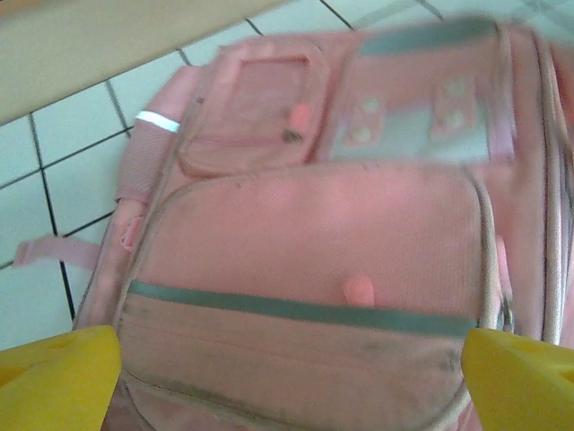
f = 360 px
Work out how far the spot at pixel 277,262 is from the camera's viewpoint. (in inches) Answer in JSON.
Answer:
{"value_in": 8.1}
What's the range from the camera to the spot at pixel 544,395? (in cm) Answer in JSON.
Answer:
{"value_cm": 6.8}
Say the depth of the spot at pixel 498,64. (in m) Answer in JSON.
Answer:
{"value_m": 0.238}
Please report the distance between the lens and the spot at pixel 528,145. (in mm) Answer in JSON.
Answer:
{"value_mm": 192}
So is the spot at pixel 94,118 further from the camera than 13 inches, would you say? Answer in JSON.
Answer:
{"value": true}
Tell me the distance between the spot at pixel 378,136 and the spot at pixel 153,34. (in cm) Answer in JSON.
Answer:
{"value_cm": 33.4}
